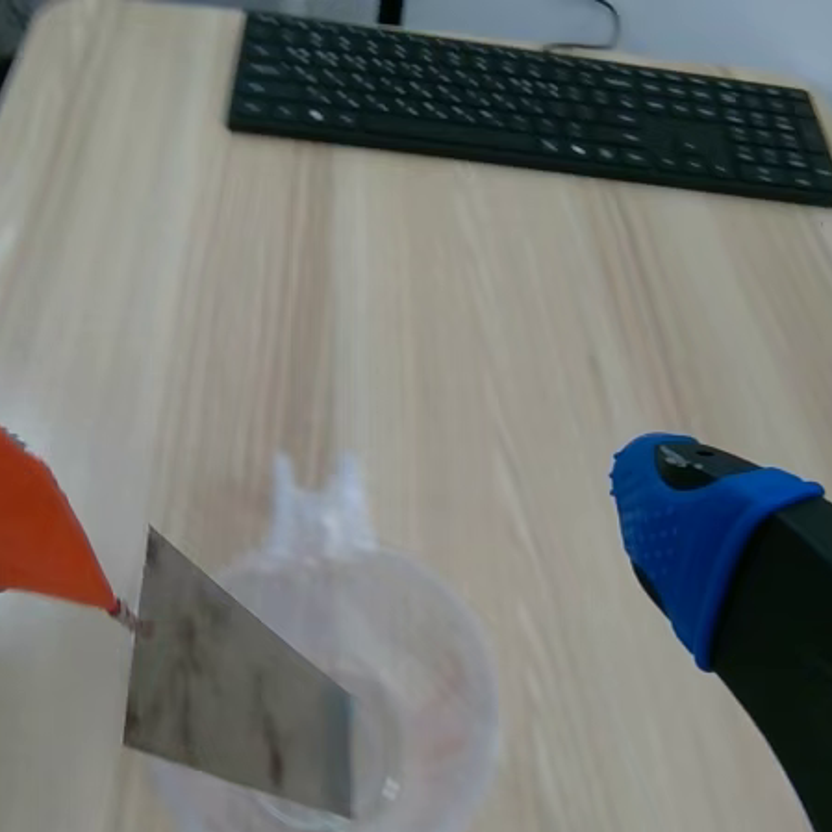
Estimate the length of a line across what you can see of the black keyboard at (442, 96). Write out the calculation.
Real span ≈ 40.6 cm
Edge pixels: (236, 70), (824, 146)
Span in pixels = √((824 - 236)² + (146 - 70)²) = 593 px
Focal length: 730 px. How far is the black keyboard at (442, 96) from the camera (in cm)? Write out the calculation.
Depth = focal length · real span / span in pixels = 730 · 40.6 / 593 = 50.0 cm
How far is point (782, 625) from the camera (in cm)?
8.2
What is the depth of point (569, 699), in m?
0.283
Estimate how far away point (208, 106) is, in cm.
45.6
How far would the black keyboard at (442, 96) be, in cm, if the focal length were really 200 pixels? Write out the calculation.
Depth = focal length · real span / span in pixels = 200 · 40.6 / 593 = 13.7 cm
